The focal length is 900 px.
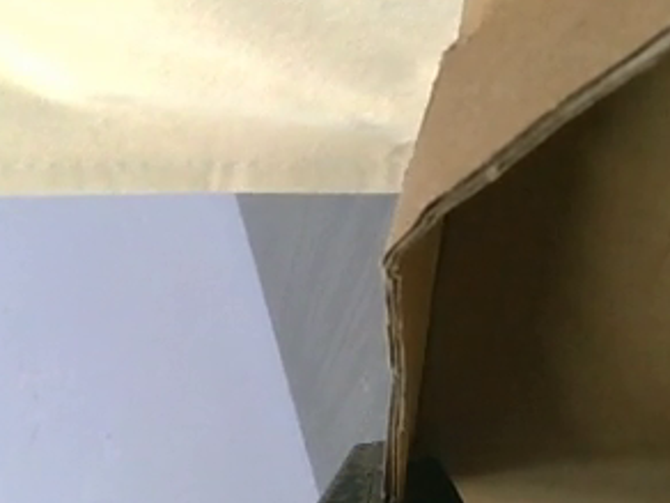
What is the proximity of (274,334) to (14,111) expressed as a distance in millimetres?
543

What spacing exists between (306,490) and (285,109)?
61.7 cm

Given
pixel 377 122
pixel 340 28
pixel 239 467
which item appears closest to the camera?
pixel 340 28

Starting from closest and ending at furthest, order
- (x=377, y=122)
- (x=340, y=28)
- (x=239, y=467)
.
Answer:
(x=340, y=28) < (x=377, y=122) < (x=239, y=467)

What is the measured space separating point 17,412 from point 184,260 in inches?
8.04

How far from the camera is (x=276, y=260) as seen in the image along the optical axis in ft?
2.34

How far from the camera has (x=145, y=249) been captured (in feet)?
2.86

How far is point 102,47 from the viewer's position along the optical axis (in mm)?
217

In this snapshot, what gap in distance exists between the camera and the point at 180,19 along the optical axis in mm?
202

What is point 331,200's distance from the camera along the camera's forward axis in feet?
1.75

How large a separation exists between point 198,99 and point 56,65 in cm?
3.4

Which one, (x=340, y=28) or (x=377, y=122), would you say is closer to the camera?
(x=340, y=28)

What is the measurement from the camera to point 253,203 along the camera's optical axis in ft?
2.51

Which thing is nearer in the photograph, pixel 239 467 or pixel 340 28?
pixel 340 28

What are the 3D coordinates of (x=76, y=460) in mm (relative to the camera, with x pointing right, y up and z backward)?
(-222, -180, -776)

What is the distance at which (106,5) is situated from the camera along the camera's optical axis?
0.20 m

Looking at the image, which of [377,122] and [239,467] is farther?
[239,467]

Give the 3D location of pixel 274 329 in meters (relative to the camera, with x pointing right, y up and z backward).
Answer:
(-0.052, -0.068, -0.781)

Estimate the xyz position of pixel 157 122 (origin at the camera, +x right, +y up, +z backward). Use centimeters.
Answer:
(-4.9, 3.5, -26.4)

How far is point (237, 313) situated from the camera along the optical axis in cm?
85.9

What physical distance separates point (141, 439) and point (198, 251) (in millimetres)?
191

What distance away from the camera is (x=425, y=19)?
0.639ft

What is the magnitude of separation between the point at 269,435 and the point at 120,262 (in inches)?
8.43
